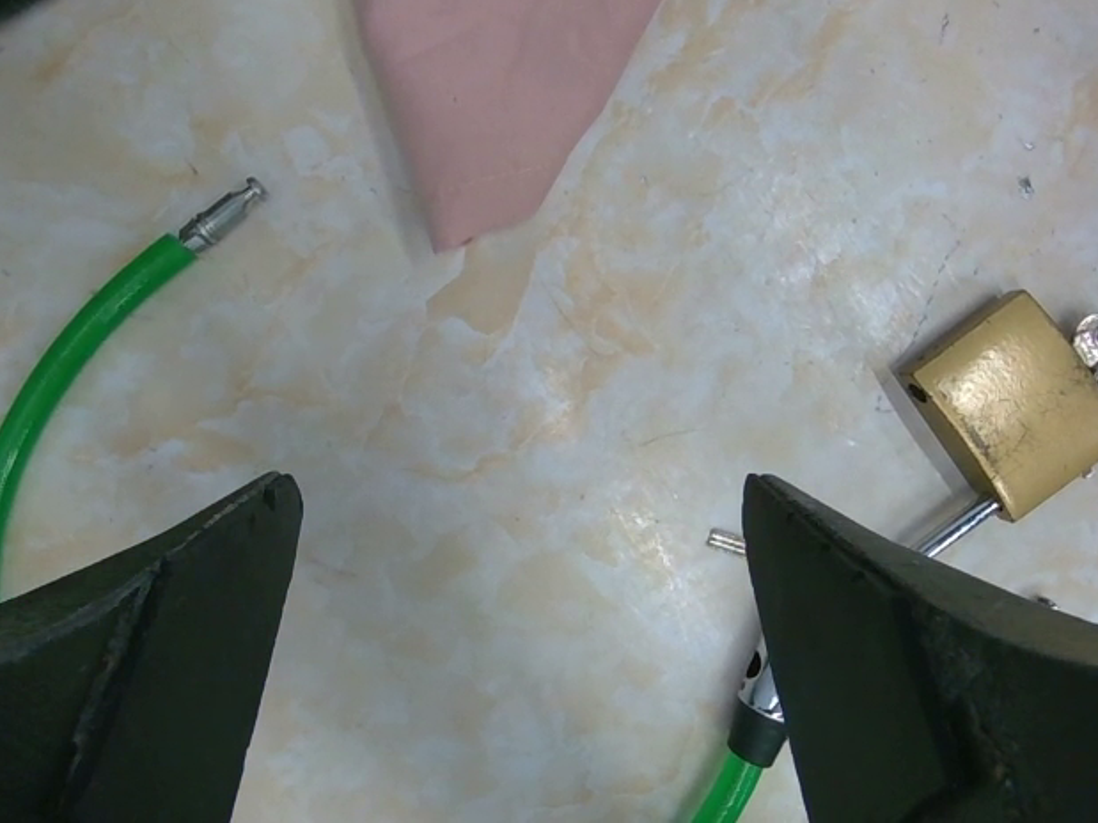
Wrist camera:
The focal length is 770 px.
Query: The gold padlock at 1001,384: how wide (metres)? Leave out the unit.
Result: 0.053
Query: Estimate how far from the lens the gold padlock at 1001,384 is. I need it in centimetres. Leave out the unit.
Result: 26.1
